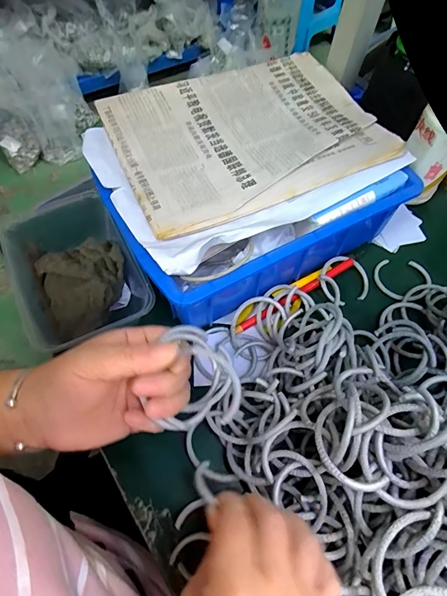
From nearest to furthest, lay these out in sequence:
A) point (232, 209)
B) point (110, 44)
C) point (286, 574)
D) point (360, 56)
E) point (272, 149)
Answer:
point (286, 574)
point (232, 209)
point (272, 149)
point (360, 56)
point (110, 44)

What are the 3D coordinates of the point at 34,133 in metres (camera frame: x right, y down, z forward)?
(-0.822, -0.717, 1.536)

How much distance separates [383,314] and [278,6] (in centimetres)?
161.3

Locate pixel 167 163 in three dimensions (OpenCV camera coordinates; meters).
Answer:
(-0.056, -0.135, 0.353)

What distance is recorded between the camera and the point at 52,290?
0.338 metres

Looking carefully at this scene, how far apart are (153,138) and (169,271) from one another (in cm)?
16.1

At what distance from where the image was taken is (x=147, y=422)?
23.9cm

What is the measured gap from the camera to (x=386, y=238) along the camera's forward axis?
43.9cm

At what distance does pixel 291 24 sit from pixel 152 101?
1491mm

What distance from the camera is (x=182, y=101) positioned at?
38.8cm

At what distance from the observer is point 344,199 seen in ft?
1.127

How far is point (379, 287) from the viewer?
1.336ft

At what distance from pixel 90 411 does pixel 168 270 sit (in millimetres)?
123

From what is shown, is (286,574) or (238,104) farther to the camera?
(238,104)

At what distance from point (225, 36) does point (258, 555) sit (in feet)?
6.202

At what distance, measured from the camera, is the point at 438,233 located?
1.489 feet

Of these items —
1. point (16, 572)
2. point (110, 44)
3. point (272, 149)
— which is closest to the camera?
point (16, 572)

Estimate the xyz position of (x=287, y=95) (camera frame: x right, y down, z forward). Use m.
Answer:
(0.074, -0.234, 0.407)

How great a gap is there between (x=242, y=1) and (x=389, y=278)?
1.643 metres

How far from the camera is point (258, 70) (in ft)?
1.367

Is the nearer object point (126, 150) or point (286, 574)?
point (286, 574)

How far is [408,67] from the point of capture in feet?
1.207

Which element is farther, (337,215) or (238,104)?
(238,104)
